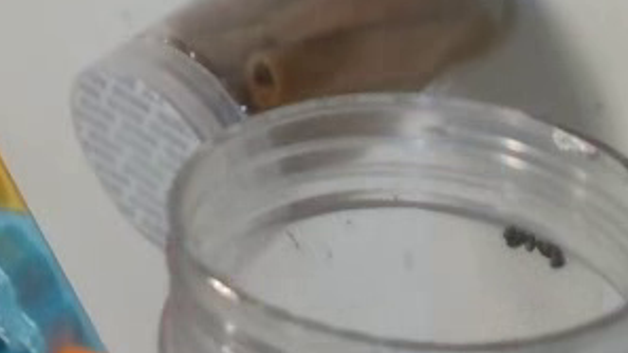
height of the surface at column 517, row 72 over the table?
0 inches
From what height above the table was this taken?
10 inches
